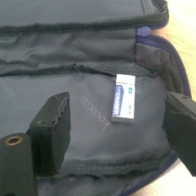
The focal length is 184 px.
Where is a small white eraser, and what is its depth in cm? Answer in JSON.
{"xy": [124, 98], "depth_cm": 15.4}
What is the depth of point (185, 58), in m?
0.20
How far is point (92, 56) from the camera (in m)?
0.19
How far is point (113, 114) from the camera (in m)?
0.15
